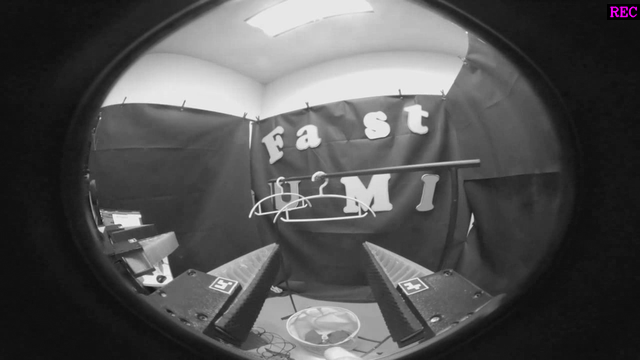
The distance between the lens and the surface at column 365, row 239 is 42.0 in.
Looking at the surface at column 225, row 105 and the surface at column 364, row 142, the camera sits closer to the surface at column 364, row 142.
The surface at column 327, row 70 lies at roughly 64.6 in from the camera.
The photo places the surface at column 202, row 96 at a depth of 54.7 in.
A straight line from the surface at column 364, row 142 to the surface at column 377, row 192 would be 17.3 in long.
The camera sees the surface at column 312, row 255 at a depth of 47.2 in.
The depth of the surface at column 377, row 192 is 41.4 in.
